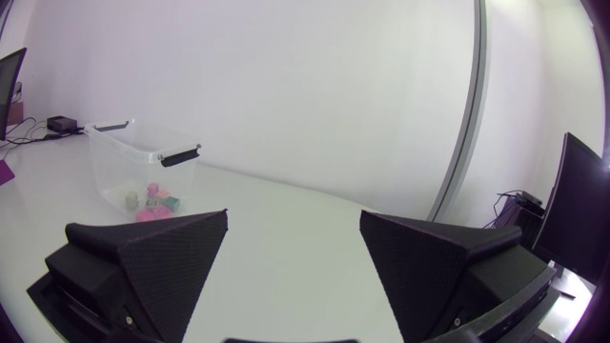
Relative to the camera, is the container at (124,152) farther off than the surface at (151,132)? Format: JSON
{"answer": false}

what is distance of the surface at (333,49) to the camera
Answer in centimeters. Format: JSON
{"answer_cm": 68.1}

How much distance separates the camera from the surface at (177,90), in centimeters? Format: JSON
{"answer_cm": 70.8}

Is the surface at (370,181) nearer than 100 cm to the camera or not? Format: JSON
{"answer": true}

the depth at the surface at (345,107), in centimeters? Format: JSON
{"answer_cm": 73.7}

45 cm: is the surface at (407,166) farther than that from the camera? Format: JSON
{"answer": true}

